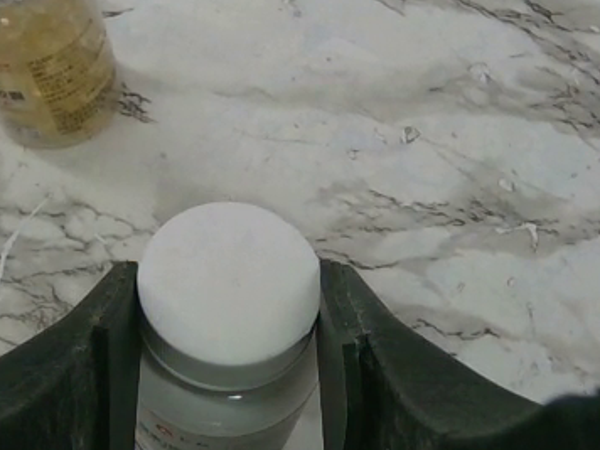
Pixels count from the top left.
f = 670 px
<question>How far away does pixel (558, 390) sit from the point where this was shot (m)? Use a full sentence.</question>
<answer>Pixel (558, 390) sits 0.227 m from the camera.</answer>
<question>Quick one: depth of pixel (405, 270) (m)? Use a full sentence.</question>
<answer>The camera's distance to pixel (405, 270) comes out to 0.240 m.</answer>
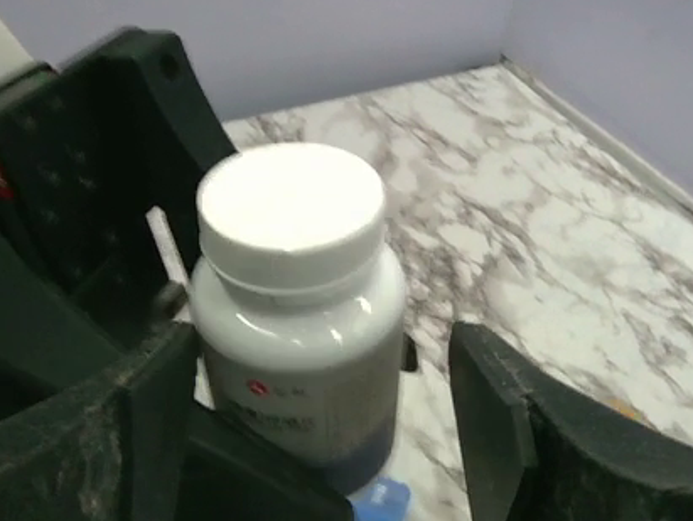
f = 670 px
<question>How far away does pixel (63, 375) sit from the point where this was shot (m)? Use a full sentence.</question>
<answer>Pixel (63, 375) sits 0.138 m from the camera.</answer>
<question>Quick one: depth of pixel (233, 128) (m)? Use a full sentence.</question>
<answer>The camera's distance to pixel (233, 128) comes out to 0.737 m.</answer>
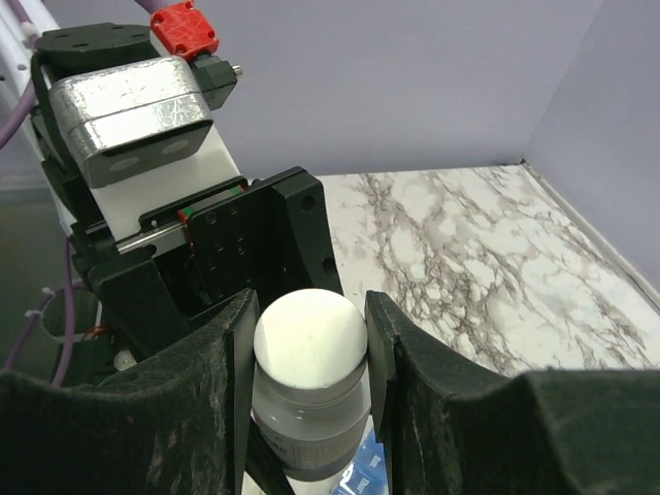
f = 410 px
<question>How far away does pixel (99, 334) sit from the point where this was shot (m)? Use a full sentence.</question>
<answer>Pixel (99, 334) sits 0.481 m from the camera.</answer>
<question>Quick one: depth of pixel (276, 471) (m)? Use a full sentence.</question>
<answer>The camera's distance to pixel (276, 471) comes out to 0.164 m.</answer>
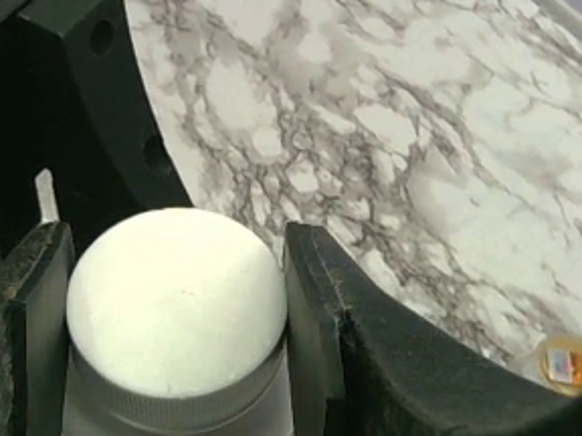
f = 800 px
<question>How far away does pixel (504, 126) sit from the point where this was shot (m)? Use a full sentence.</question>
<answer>Pixel (504, 126) sits 0.669 m from the camera.</answer>
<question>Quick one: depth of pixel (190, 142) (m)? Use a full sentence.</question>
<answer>The camera's distance to pixel (190, 142) comes out to 0.590 m.</answer>
